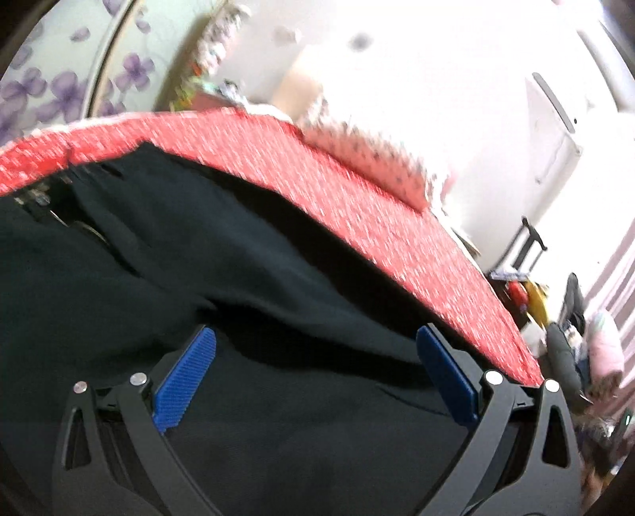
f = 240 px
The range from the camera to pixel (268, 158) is 60.5 cm.
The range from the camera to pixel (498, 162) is 162.3 cm.
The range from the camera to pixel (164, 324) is 11.9 cm.
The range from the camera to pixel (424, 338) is 10.1 cm.
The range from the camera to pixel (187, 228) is 20.4 cm.
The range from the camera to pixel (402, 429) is 15.7 cm.
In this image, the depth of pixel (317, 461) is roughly 10.7 cm.
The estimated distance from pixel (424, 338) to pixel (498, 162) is 239.3 cm.
